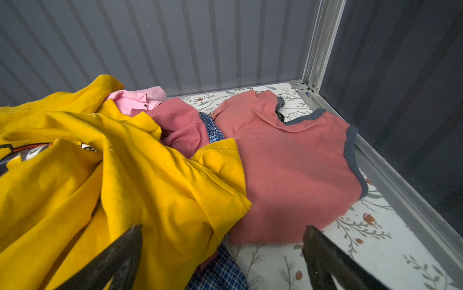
Operator: If I add a logo on one half, which half keeps it off the light pink garment at <147, 99>, right or left?
Robot: right
Operator: Would cropping away the right half of the photo leave the light pink garment at <147, 99> in it?
Robot: yes
